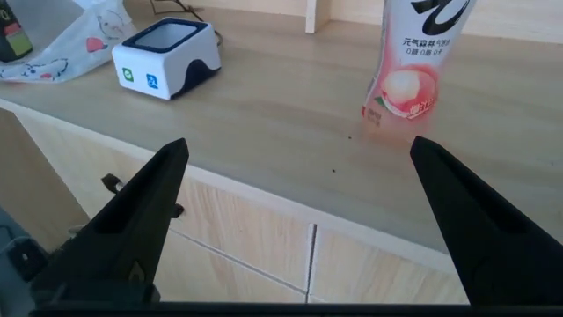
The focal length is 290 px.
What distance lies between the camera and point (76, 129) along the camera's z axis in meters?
0.34

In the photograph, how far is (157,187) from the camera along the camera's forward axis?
3.46 inches

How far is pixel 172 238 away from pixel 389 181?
1.057 feet

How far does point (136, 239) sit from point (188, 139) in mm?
253

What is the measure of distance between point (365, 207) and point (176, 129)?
224mm

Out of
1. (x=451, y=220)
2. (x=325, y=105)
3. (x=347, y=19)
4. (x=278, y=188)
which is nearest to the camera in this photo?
(x=451, y=220)

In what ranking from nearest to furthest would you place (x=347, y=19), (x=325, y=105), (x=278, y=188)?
(x=278, y=188) → (x=325, y=105) → (x=347, y=19)

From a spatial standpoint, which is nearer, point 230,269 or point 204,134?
point 204,134

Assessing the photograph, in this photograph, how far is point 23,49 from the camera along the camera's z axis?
1.598 ft

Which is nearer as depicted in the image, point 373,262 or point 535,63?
point 373,262

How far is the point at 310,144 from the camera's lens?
0.31 meters

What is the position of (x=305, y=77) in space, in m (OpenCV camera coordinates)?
(0.037, -0.120, 0.422)

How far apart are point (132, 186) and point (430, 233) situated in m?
0.22

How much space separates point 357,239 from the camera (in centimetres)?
25.1

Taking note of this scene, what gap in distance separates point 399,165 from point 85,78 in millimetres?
450

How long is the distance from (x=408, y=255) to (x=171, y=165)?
213mm

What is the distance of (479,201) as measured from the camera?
3.41 inches

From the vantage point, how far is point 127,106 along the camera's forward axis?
1.203 feet

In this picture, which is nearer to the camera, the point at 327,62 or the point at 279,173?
the point at 279,173

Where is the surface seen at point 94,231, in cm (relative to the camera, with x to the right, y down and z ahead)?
(-4.8, 1.8, 7.3)

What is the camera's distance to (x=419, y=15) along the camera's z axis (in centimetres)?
20.3

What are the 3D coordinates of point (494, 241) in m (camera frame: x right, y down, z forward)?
(0.057, 0.022, 0.076)

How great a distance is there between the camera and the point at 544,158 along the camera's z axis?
0.28m
